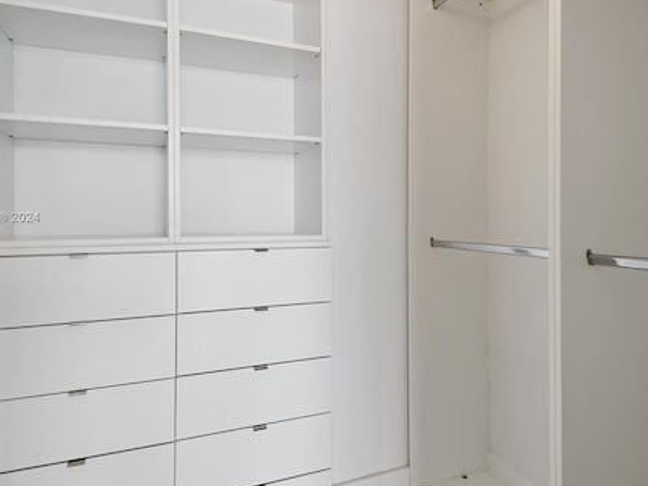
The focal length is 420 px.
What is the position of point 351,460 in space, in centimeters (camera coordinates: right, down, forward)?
(12, 92, 184)

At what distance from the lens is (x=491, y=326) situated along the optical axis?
204 cm

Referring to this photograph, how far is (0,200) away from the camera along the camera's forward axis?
1.49 metres

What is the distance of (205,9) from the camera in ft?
5.97

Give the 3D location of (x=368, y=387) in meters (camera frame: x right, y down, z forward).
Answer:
(0.19, 0.62, 1.87)

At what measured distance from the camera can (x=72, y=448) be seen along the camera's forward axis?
139cm

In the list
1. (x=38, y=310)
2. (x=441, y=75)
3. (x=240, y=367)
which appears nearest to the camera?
(x=38, y=310)

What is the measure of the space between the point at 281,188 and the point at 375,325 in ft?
2.55

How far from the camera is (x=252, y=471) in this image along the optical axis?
1628 mm

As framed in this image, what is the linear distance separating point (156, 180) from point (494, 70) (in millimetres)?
1662

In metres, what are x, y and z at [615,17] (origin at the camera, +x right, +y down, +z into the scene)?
(0.94, -0.73, 1.29)

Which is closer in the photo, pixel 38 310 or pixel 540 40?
pixel 38 310

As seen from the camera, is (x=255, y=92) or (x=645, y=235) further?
(x=255, y=92)

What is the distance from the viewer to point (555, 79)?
124 cm

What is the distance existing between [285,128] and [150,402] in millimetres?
1284

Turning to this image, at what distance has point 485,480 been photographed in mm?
2020

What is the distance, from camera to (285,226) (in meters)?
2.04

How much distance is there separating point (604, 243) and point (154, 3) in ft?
6.46

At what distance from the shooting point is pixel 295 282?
5.49 feet

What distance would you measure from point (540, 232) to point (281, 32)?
1.50 m

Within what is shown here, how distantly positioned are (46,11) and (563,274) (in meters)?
1.84

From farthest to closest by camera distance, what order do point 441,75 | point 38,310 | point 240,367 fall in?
point 441,75, point 240,367, point 38,310
